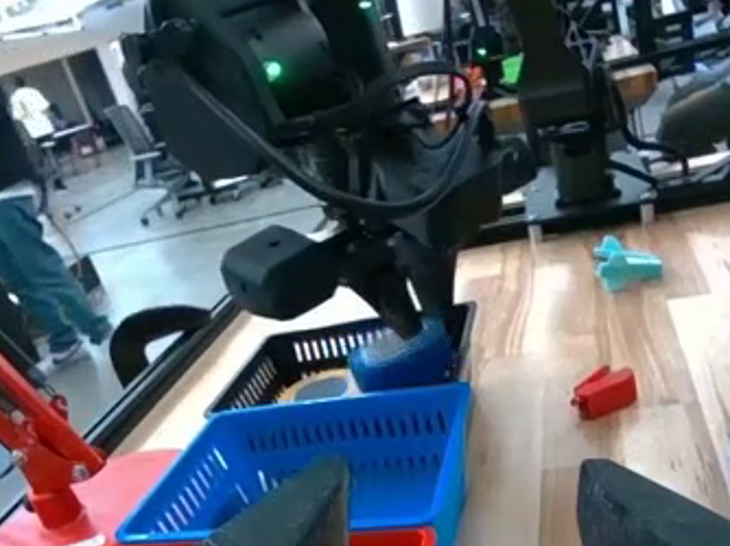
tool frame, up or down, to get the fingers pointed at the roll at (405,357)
Down.
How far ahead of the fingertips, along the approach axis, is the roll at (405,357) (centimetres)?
30.5 centimeters.
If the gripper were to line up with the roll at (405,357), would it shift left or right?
Left.
